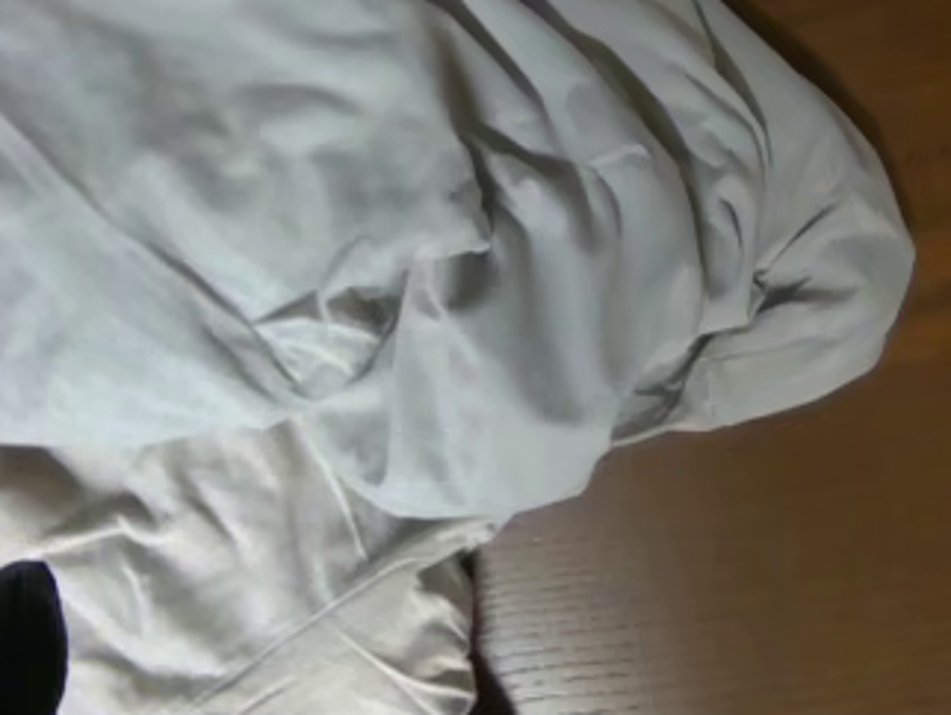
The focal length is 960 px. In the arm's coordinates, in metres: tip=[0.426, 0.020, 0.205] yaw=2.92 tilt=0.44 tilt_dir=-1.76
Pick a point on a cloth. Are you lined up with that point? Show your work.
Cloth: at (220, 190)
Spot straight below the gripper: (549, 416)
Error right in the image ≈ -0.106 m
Error up in the image ≈ 0.071 m
Image right, in the arm's axes = (cos(yaw), sin(yaw)) = (cos(2.92), sin(2.92)) = (-0.976, 0.220)
Image up, in the arm's axes = (-sin(yaw), cos(yaw)) = (-0.220, -0.976)
Move = error right × image right + error up × image up = -0.106 × (-0.976, 0.220) + 0.071 × (-0.220, -0.976) = (0.088, -0.093) m
Target = tip + move = (0.426, 0.020) + (0.088, -0.093) = (0.514, -0.073) m
Length of the move = √(0.088² + (-0.093)²) = 0.128 m
Lined up (within 0.02 m)? 0.128 ≥ 0.02, so no
